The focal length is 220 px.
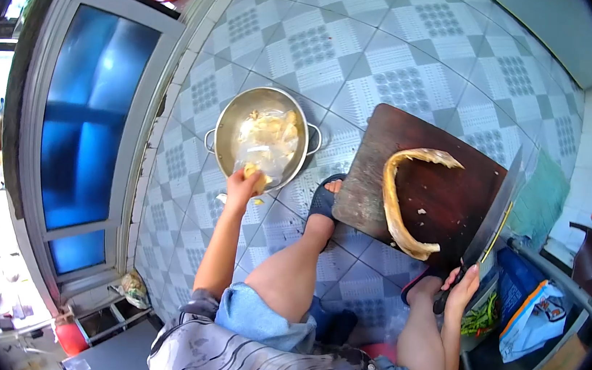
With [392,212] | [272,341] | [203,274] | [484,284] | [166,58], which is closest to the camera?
[272,341]

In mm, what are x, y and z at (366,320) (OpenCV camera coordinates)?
(238, 463, 629)

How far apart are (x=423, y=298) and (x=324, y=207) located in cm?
35.8

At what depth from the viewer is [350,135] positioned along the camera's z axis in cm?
59.1

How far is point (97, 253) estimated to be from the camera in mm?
905

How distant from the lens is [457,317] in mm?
283

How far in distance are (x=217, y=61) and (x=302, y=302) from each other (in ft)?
2.717

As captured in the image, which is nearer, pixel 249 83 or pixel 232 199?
pixel 232 199

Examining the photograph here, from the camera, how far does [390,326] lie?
562 millimetres

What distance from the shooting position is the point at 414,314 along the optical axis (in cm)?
39.1

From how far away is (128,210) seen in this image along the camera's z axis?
89.7 cm

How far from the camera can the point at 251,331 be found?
209 mm

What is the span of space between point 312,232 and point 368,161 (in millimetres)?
206

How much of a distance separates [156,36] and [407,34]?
857 millimetres

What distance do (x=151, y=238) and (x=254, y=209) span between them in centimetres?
70.4

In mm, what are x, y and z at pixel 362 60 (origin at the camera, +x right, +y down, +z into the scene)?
(191, -356, 546)

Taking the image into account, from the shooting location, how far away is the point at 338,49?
22.11 inches

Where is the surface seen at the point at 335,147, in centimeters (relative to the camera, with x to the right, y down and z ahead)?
(11.1, -10.4, 61.0)

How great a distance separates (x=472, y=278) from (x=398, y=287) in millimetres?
314

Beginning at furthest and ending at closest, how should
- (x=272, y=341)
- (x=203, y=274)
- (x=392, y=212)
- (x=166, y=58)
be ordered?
(x=166, y=58), (x=203, y=274), (x=392, y=212), (x=272, y=341)

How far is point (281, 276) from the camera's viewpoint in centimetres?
30.3

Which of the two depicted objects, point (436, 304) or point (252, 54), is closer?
point (436, 304)
